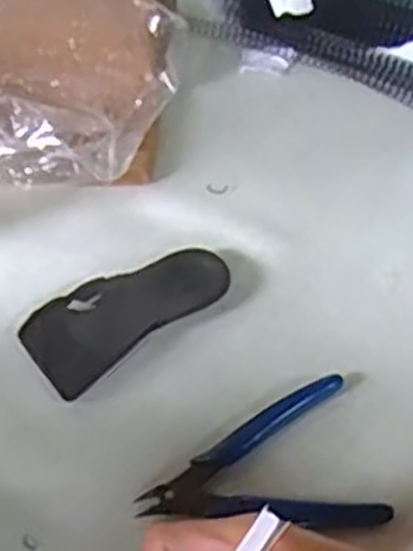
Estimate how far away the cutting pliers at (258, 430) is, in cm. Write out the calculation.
Opposite edges: (139, 498), (393, 515)
Actual size parallel to the image plane ~ 13.1 cm
Apparent size = sqrt((393 - 139)**2 + (515 - 498)**2) = 255 px
Focal length ~ 820 px
Depth = focal length * actual size / apparent size = 820 * 13.1 / 255 = 42.1 cm
